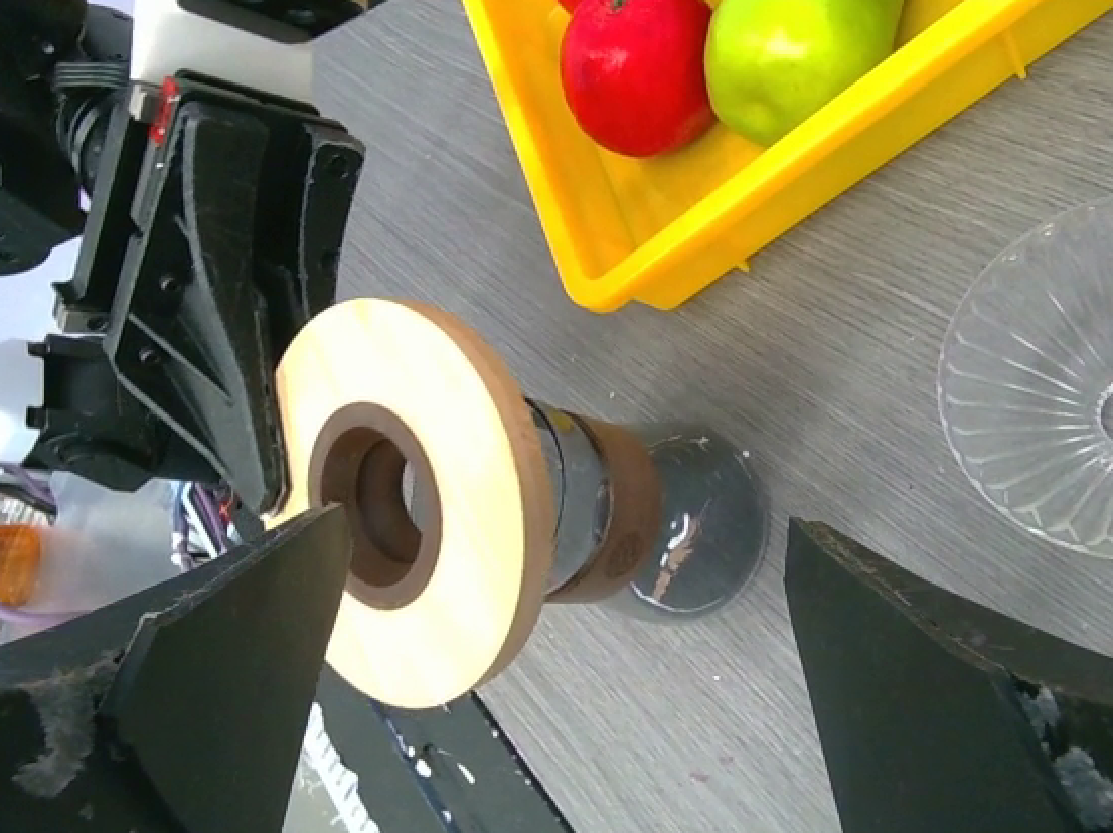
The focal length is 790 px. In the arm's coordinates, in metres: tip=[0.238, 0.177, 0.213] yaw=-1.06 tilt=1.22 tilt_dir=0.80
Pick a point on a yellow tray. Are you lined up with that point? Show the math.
Yellow tray: pixel (983, 37)
Spot straight below the gripper: (881, 589)
Gap right in the picture ~ 0.067 m
Gap up in the picture ~ 0.175 m
Picture right, in the arm's axes = (cos(yaw), sin(yaw)) = (cos(-1.06), sin(-1.06)) = (0.489, -0.872)
Picture up, in the arm's axes = (-sin(yaw), cos(yaw)) = (0.872, 0.489)
Move = gap right * picture right + gap up * picture up = 0.067 * (0.489, -0.872) + 0.175 * (0.872, 0.489) = (0.185, 0.027) m
Goal = tip + move = (0.238, 0.177) + (0.185, 0.027) = (0.423, 0.204) m
Distance to move = sqrt(0.185**2 + 0.027**2) = 0.187 m
Lined up (within 0.02 m)? 0.187 >= 0.02, so no
